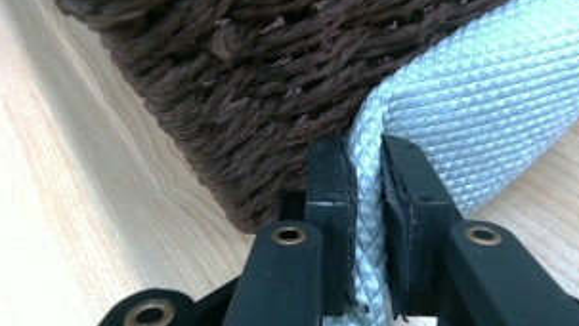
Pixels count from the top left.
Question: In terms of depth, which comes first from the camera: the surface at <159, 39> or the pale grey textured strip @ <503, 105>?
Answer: It's the surface at <159, 39>.

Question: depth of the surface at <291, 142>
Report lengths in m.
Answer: 0.101 meters from the camera.

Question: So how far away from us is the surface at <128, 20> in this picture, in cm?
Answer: Estimated at 6.7 centimeters.

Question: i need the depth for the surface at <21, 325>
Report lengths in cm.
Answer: Maybe 13.9 centimeters.

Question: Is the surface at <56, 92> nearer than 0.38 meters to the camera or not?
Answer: Yep.

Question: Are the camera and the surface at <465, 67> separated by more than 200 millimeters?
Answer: Nope.

